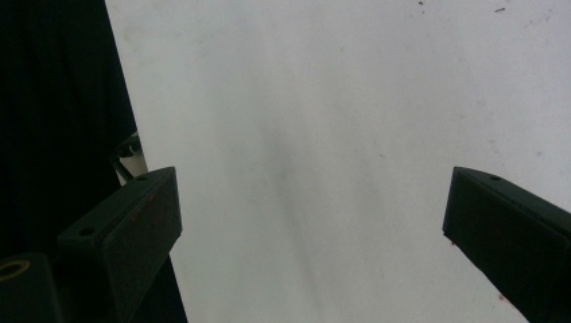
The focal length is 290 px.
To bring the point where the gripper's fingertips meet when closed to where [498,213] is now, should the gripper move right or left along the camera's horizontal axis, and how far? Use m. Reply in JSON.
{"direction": "right", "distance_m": 0.046}

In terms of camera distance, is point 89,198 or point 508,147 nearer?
point 508,147

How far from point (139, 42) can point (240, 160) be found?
104 mm

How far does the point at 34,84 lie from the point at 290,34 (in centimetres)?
27.3

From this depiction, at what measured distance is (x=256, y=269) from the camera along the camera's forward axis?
18.0 cm

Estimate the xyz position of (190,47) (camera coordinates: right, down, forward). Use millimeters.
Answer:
(-60, -72, 186)

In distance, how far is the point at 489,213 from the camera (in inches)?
3.07

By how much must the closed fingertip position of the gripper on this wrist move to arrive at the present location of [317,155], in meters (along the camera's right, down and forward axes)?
(0.010, -0.010, 0.061)

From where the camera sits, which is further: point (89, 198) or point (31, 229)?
point (89, 198)

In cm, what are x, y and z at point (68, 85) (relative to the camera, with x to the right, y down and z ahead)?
(-22.4, -7.8, 29.9)

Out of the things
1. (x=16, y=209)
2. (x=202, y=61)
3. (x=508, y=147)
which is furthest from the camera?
(x=16, y=209)

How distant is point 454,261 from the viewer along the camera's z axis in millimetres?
162

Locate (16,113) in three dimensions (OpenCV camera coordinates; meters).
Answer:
(-0.258, -0.046, 0.279)

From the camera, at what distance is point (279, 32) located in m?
0.18

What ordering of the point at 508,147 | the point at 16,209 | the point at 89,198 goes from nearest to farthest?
the point at 508,147, the point at 16,209, the point at 89,198

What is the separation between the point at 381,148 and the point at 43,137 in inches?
12.56

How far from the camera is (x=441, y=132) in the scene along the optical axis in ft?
0.54

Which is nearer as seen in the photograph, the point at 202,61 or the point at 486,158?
the point at 486,158

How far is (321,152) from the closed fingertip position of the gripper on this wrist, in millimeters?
63

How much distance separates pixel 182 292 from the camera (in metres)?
0.19

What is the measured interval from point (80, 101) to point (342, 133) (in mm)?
287

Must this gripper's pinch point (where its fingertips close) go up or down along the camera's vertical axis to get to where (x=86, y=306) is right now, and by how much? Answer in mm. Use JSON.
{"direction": "down", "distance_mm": 24}

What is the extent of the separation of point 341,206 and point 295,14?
4.66 inches

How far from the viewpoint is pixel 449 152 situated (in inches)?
6.41

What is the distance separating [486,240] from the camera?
80 mm

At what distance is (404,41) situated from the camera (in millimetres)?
166
